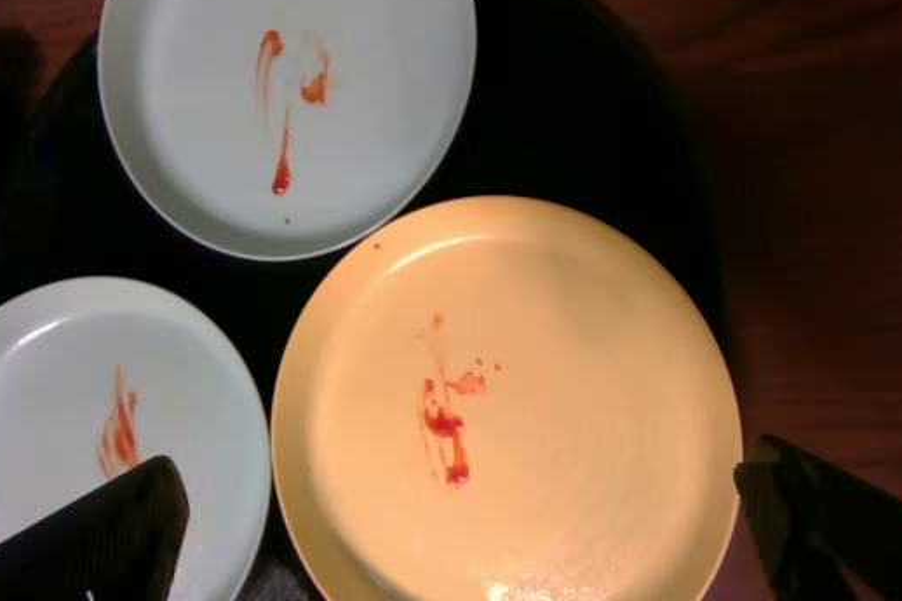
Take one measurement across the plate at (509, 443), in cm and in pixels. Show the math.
Physical size ≈ 18.4 cm
Opposite edges: (274, 398), (733, 398)
Apparent size = 733 - 274 = 459 px
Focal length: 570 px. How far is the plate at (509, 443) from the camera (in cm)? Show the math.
Distance from the camera = focal length × physical size / apparent size = 570 × 18.4 / 459 = 22.8 cm
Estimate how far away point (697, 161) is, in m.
0.23
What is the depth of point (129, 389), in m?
0.27
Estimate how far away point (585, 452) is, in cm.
22.3
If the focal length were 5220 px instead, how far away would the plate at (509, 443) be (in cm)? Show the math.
Distance from the camera = focal length × physical size / apparent size = 5220 × 18.4 / 459 = 209.3 cm
